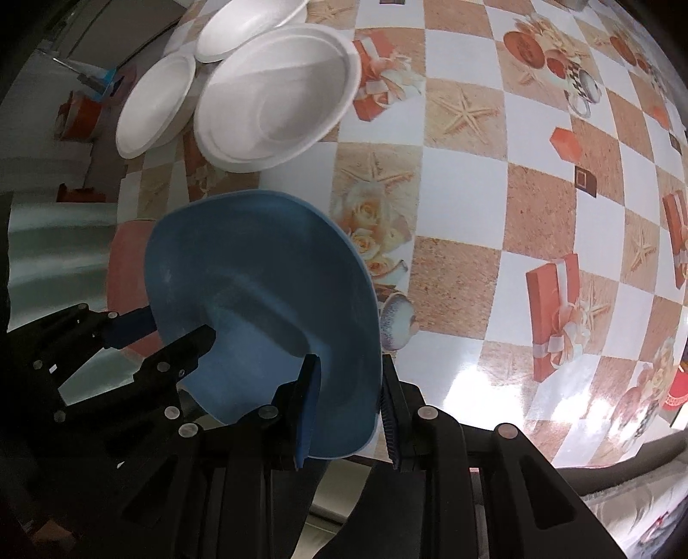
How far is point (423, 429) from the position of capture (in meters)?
0.067

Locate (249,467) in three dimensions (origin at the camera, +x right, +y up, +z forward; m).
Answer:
(-0.022, -0.040, 0.050)

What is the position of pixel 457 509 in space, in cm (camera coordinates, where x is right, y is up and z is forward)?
(2.4, -4.4, 3.7)

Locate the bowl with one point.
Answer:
[262,301]

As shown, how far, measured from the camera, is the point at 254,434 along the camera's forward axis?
0.203 ft

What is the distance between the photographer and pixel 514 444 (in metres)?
0.053

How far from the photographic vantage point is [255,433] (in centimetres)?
6.2

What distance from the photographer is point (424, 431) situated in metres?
0.066

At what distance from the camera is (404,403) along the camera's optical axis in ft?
0.262

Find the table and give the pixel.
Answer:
[516, 193]

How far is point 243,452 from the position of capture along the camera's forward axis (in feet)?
0.179

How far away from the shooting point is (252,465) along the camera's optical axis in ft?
0.166
